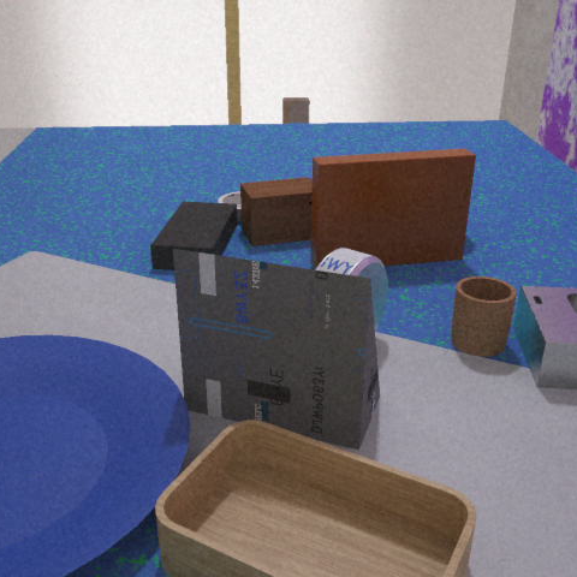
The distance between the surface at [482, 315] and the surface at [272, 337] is 19.5cm.
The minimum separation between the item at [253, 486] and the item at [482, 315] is 20.1cm.
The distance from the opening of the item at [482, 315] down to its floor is 4.4cm.
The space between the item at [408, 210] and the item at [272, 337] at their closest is 19.0cm.
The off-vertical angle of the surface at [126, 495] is 68 degrees.
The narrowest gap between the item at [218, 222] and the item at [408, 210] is 9.6cm.
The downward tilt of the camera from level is 27 degrees.
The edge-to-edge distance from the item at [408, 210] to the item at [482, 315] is 13.6cm.
